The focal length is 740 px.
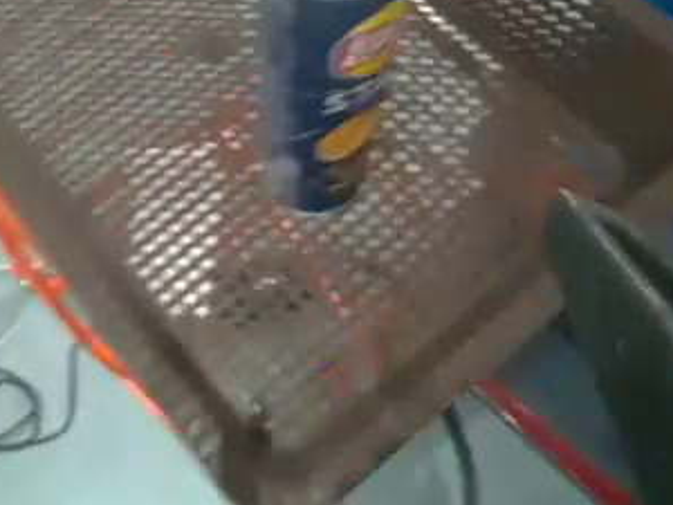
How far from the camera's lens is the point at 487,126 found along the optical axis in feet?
1.708

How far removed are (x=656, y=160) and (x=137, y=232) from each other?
328 millimetres

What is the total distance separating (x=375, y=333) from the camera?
47.4 centimetres

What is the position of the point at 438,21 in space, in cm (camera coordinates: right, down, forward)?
(6.8, -16.3, 54.7)

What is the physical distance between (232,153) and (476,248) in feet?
0.561

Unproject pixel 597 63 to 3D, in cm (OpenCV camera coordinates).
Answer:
(15.7, -11.6, 49.7)

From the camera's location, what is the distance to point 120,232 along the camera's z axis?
0.486 meters

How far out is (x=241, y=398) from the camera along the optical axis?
0.454 m

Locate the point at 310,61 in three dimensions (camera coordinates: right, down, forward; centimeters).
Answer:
(-1.4, -8.8, 35.0)

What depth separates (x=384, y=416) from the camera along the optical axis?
1.257 ft

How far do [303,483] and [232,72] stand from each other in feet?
0.959

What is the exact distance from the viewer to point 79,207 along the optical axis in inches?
19.22

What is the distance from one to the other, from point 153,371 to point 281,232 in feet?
0.512

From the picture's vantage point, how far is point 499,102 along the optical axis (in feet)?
1.727

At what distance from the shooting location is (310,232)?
1.619ft

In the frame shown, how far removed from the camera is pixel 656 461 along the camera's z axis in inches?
4.19

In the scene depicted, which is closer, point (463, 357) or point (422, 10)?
point (463, 357)

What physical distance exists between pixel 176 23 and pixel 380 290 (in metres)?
0.243
